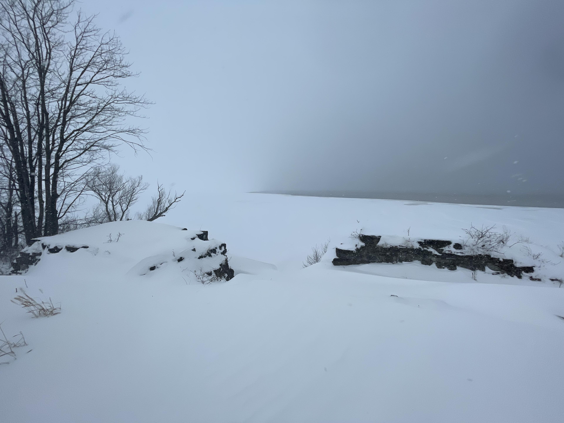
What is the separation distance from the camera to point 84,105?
233 inches

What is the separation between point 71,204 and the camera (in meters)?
6.37

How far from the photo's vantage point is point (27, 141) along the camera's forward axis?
17.7 ft

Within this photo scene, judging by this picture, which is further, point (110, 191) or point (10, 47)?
point (110, 191)

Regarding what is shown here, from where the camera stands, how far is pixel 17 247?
19.2ft

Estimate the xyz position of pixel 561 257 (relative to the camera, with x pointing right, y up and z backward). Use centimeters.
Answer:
(685, -113, -507)

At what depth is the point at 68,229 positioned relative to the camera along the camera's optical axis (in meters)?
7.59

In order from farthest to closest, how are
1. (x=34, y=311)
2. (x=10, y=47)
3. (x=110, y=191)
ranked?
1. (x=110, y=191)
2. (x=10, y=47)
3. (x=34, y=311)

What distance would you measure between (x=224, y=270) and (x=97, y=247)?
298 centimetres

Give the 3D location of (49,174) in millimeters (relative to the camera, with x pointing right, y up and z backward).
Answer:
(-6274, 1000, -5582)

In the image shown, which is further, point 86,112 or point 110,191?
point 110,191

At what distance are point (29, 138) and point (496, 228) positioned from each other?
74.1 ft

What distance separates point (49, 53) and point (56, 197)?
149 inches

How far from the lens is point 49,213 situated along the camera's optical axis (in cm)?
582

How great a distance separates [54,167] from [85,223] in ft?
8.44

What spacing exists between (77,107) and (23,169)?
2119 mm

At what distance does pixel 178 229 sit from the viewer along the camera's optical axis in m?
6.47

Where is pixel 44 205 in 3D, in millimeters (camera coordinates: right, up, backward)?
(-6804, 170, -5934)

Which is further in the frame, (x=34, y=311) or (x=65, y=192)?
(x=65, y=192)

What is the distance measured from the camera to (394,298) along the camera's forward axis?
9.10ft

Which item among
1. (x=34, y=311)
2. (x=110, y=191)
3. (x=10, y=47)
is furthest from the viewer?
(x=110, y=191)

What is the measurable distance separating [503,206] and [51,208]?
154 ft

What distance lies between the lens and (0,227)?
5672mm
